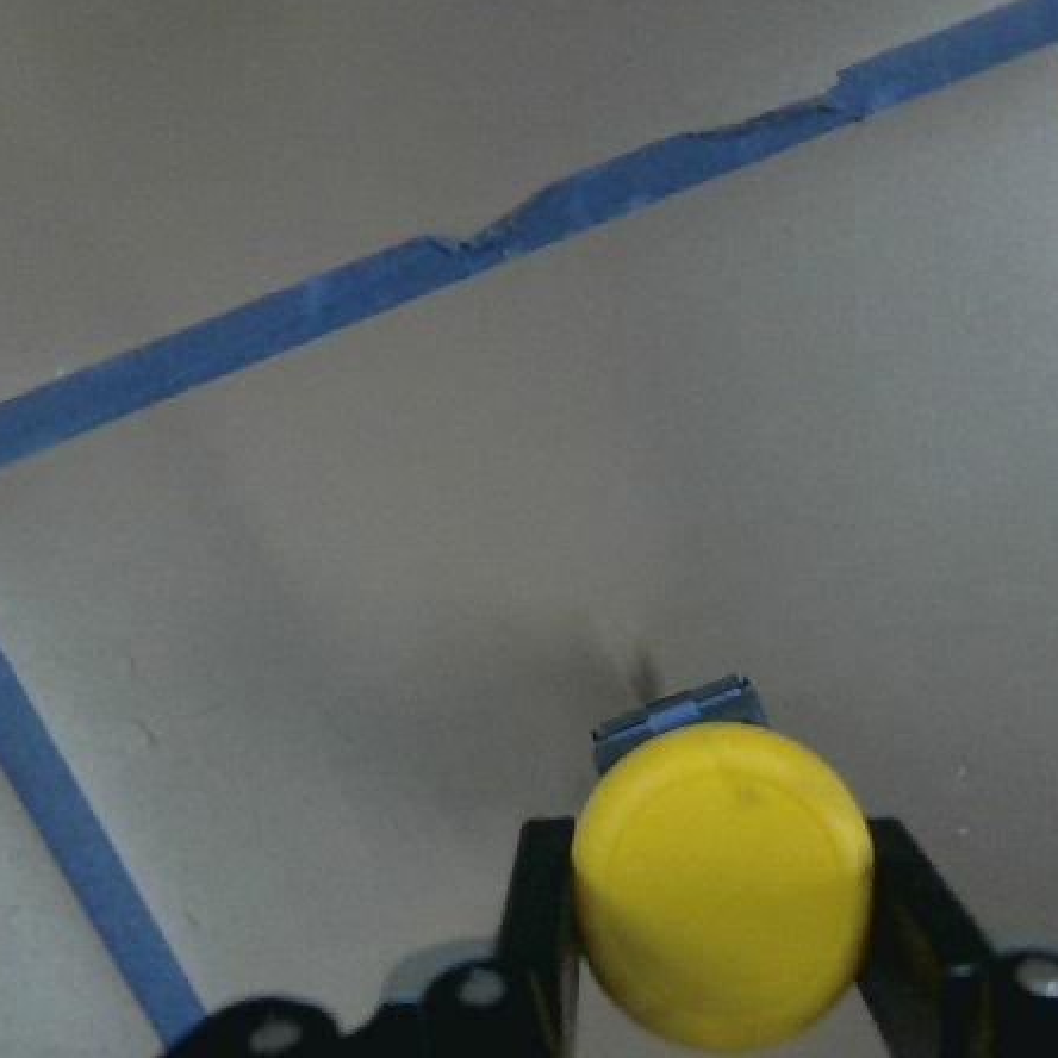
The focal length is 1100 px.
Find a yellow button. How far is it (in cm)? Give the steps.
Location: (725, 854)
Opposite edges: (575, 887), (870, 887)
Apparent size = 870 - 575 = 295 px
Real size ≈ 3.8 cm
Depth = focal length · real size / apparent size = 1100 · 3.8 / 295 = 14.2 cm
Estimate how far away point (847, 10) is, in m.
0.210
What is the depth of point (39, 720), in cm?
20.2
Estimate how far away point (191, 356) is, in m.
0.197
